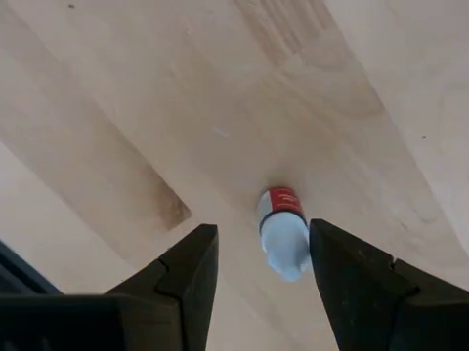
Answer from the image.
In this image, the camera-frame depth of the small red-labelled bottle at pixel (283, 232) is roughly 4 inches.
